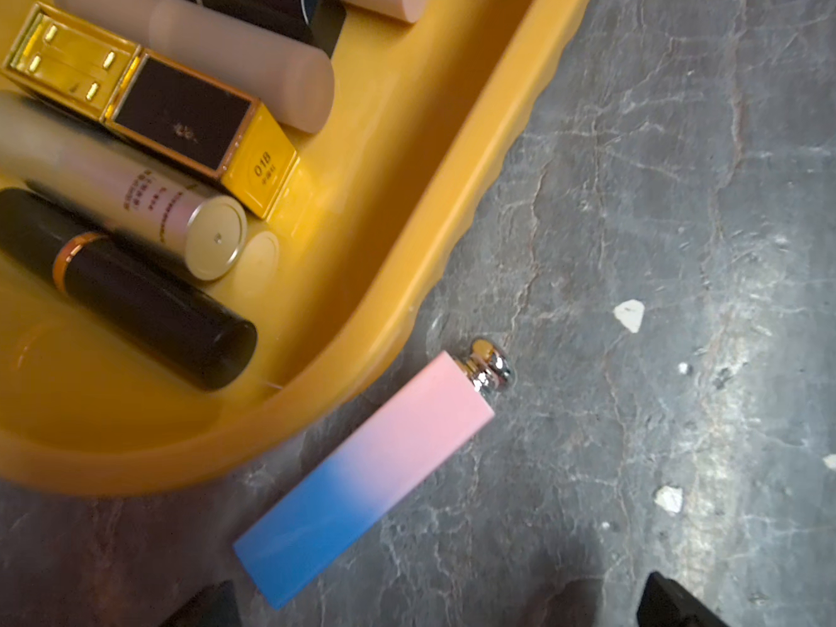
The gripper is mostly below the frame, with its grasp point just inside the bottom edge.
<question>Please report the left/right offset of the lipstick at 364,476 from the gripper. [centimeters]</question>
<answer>left: 1.8</answer>
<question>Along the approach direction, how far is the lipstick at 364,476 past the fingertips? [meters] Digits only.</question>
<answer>0.018</answer>
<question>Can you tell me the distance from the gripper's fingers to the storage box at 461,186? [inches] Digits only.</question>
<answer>3.2</answer>
